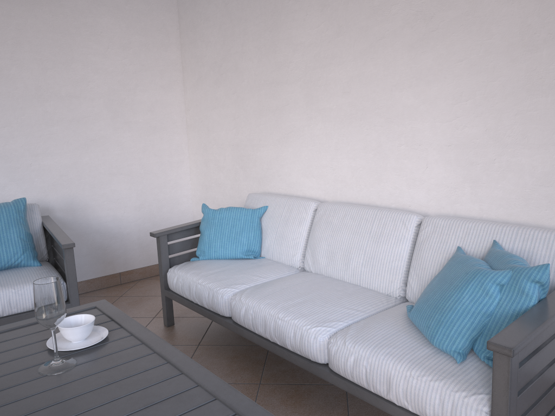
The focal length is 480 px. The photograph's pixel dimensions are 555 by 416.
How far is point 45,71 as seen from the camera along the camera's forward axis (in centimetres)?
334

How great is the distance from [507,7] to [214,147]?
235cm

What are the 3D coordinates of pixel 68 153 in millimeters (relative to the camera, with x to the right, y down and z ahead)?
(-1515, -399, 3486)

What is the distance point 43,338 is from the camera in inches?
68.2

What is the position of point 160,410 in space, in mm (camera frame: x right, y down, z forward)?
(-304, 529, 1252)

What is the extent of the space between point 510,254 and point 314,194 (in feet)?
4.73

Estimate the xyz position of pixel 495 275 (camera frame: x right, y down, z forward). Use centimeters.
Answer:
(71, 22, 157)

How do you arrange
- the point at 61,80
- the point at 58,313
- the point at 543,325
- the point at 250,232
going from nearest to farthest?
the point at 543,325 < the point at 58,313 < the point at 250,232 < the point at 61,80

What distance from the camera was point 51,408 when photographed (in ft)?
4.22

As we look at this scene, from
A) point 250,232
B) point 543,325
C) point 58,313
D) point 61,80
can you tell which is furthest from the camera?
point 61,80

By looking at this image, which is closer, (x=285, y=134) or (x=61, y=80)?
(x=285, y=134)

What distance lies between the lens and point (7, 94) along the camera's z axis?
10.5ft

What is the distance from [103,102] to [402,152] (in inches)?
91.7

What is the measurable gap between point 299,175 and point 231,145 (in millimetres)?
773

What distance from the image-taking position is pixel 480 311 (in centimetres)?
156

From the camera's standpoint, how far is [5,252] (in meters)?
2.82

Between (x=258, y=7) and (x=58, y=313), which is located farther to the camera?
(x=258, y=7)

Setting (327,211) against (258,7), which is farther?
(258,7)

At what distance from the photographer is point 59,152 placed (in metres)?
3.45

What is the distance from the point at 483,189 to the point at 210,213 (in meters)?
1.57

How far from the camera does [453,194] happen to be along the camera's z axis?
2231 millimetres

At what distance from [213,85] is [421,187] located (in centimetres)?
195

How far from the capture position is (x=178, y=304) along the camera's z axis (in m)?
3.33
